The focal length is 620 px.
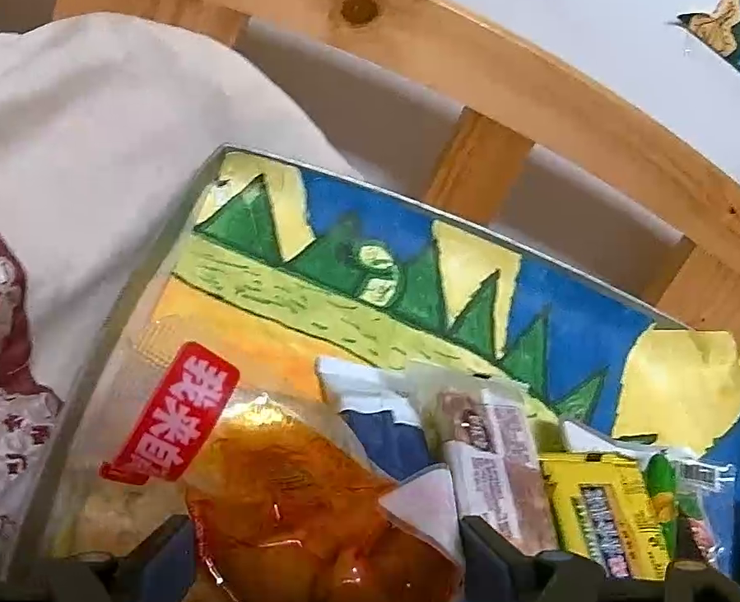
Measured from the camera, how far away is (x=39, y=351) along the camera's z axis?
21.0cm

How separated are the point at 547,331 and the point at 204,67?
0.751 feet

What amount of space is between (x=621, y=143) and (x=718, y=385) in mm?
160

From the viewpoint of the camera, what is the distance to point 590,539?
0.20m

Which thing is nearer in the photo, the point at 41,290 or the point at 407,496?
the point at 407,496

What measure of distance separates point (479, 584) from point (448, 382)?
0.12 metres

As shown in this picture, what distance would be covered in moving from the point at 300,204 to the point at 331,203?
0.02m

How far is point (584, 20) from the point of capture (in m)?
0.38

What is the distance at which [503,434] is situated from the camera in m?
0.23

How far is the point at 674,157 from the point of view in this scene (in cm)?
35.4

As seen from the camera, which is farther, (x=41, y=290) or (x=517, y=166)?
(x=517, y=166)

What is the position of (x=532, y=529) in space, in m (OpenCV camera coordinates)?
(0.058, 0.078, 0.197)

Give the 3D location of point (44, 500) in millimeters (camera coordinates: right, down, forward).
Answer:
(-93, 55, 150)

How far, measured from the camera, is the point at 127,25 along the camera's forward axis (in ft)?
0.90

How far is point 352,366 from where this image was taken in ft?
0.85

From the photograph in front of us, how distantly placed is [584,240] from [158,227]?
0.903 feet

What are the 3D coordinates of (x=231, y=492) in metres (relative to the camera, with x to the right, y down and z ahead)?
(-0.032, 0.045, 0.136)

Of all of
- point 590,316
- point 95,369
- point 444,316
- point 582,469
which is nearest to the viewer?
point 95,369

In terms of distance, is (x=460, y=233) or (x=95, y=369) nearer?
(x=95, y=369)

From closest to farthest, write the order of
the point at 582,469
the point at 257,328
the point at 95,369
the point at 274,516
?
the point at 274,516
the point at 95,369
the point at 582,469
the point at 257,328

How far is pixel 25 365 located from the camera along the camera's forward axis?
20.5 cm

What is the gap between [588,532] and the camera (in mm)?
203

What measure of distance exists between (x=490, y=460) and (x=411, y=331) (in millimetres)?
91
